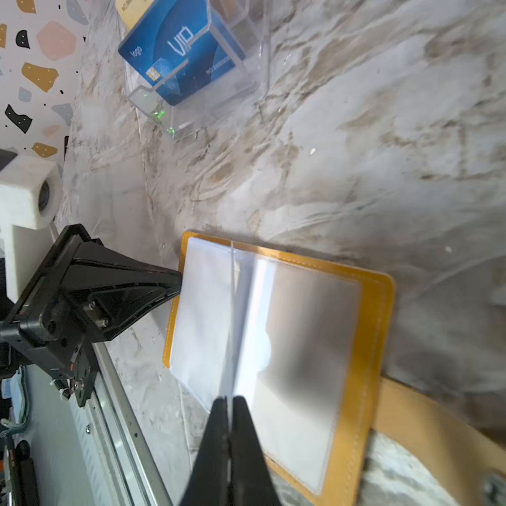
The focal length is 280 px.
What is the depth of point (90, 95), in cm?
43.3
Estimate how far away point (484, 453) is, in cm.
9.3
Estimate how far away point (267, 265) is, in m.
0.16
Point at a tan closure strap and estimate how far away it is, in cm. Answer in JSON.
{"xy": [445, 429], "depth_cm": 9.9}
